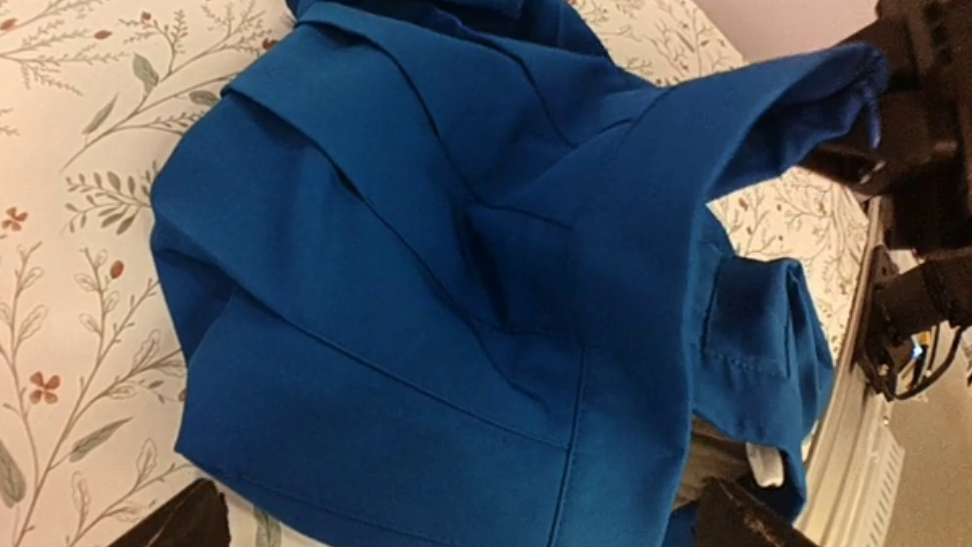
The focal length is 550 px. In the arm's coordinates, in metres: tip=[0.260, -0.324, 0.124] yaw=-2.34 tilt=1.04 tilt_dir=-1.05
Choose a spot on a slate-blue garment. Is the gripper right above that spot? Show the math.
Slate-blue garment: pixel (460, 293)
Where the gripper would land: (366, 520)
Offset right in the image ≈ 0.027 m
Offset up in the image ≈ 0.076 m
Image right, in the arm's axes = (cos(yaw), sin(yaw)) = (cos(-2.34), sin(-2.34)) = (-0.696, -0.718)
Image up, in the arm's axes = (-sin(yaw), cos(yaw)) = (0.718, -0.696)
Move = offset right · image right + offset up · image up = 0.027 · (-0.696, -0.718) + 0.076 · (0.718, -0.696) = (0.036, -0.072) m
Target = tip + move = (0.260, -0.324) + (0.036, -0.072) = (0.296, -0.396) m
Distance to move = √(0.036² + (-0.072)²) = 0.080 m
Lined up (within 0.02 m)? 0.080 ≥ 0.02, so no
